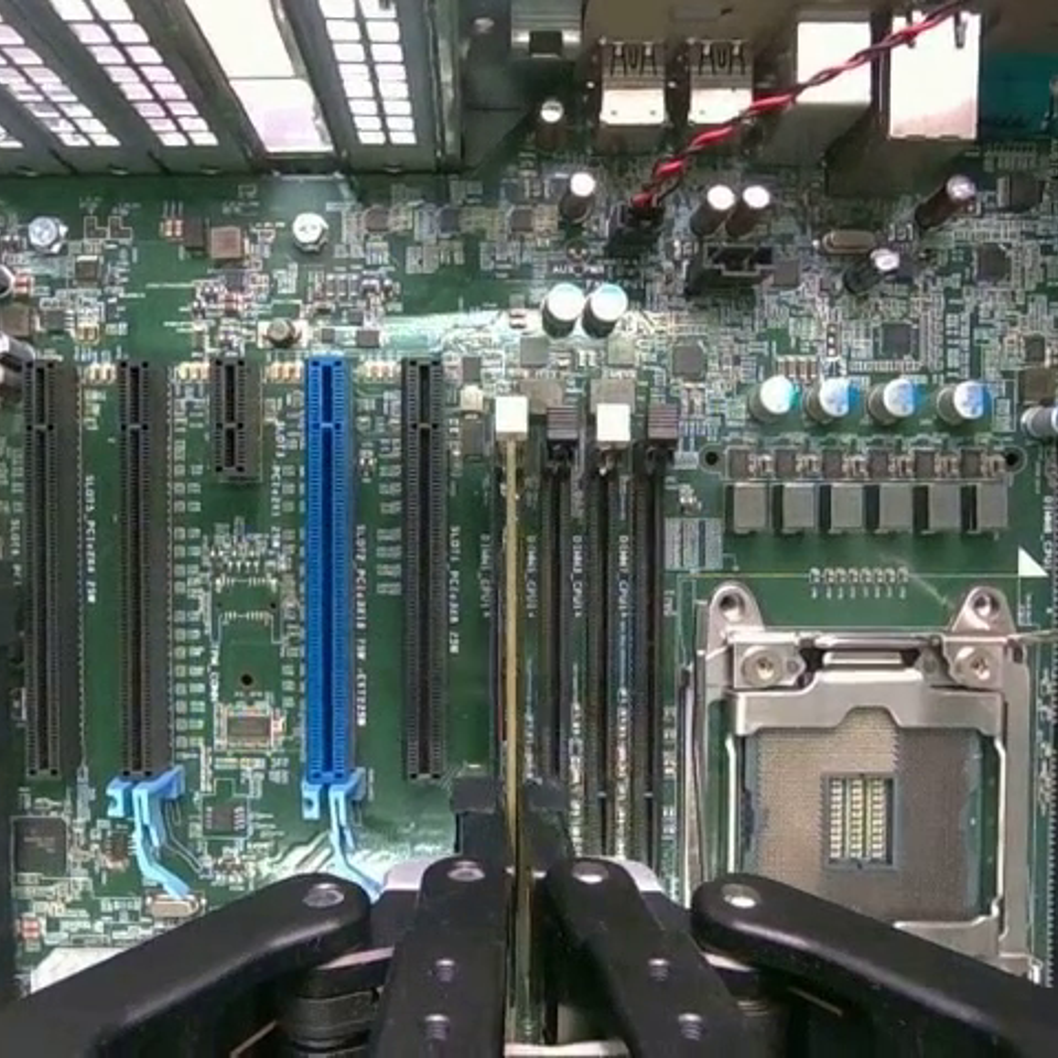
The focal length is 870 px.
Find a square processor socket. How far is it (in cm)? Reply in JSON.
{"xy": [867, 754], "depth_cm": 18.9}
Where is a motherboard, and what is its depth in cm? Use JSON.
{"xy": [386, 490], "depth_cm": 19.3}
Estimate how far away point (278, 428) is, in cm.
19.3
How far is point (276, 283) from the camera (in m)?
0.192
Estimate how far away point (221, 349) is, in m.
0.193
